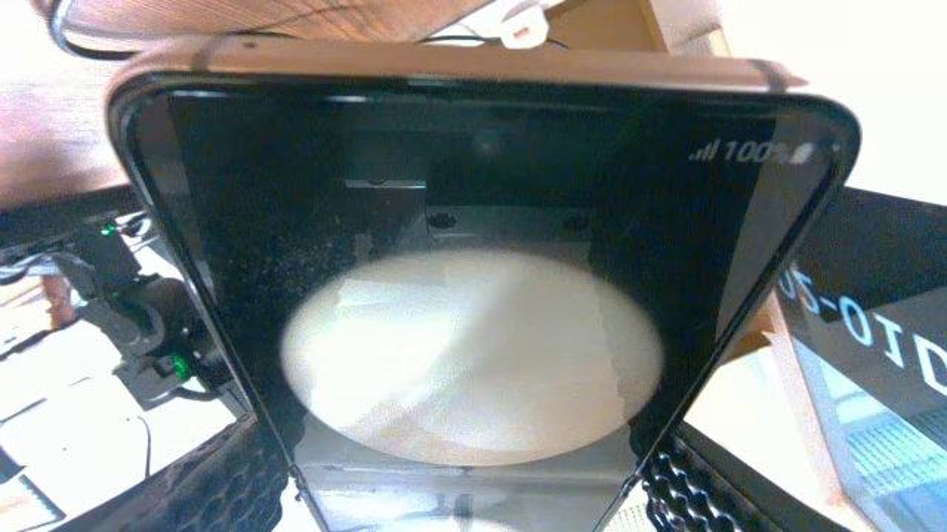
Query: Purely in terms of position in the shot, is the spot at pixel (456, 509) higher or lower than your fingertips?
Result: Lower
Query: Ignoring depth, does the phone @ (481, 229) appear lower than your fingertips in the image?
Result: No
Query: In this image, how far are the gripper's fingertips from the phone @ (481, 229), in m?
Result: Roughly 0.054 metres
